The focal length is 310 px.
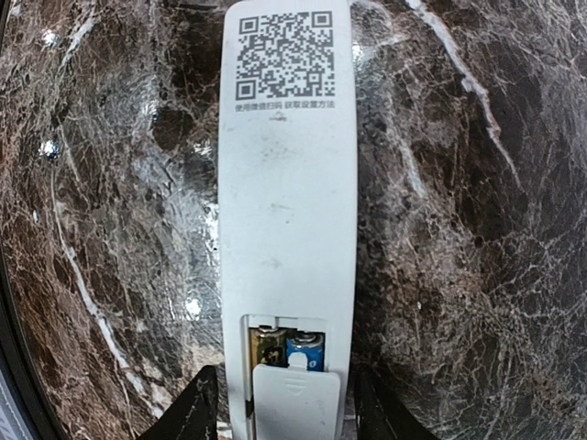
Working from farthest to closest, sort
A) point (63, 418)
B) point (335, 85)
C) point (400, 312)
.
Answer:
1. point (63, 418)
2. point (400, 312)
3. point (335, 85)

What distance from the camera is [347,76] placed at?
0.070m

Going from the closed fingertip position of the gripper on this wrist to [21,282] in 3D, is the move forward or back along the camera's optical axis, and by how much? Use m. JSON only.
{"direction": "forward", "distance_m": 0.033}

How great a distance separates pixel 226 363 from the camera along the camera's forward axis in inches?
3.26

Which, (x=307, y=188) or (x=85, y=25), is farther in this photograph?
(x=85, y=25)

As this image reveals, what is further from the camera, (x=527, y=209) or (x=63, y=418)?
(x=63, y=418)

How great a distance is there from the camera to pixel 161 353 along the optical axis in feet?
0.363

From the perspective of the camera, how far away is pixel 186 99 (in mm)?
101

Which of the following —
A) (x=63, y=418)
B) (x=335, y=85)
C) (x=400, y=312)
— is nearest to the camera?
(x=335, y=85)

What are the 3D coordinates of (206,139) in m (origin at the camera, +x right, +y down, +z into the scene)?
(-0.026, -0.027, 0.100)

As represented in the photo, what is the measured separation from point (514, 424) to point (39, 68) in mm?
276

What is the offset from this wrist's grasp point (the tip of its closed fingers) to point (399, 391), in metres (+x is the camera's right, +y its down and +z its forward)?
(0.040, 0.008, 0.001)

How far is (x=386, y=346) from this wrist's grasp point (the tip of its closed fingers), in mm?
35

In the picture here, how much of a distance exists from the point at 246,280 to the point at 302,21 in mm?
69

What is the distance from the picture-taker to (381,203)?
3.61 inches

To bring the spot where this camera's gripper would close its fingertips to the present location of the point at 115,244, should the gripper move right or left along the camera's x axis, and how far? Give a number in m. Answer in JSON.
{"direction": "left", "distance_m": 0.067}

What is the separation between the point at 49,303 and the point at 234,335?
0.111m

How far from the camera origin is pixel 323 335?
0.077 metres

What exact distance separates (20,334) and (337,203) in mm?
193

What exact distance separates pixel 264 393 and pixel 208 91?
0.317 feet

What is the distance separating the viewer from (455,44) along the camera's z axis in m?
0.082

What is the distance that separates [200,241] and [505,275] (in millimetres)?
104

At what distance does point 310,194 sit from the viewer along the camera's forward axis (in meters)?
0.074

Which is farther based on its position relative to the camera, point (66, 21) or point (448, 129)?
point (66, 21)

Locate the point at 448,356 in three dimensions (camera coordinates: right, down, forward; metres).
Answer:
(0.056, 0.046, 0.091)

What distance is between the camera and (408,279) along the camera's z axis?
0.301 ft

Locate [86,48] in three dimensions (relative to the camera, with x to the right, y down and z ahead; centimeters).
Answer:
(-9.0, -7.8, 10.8)
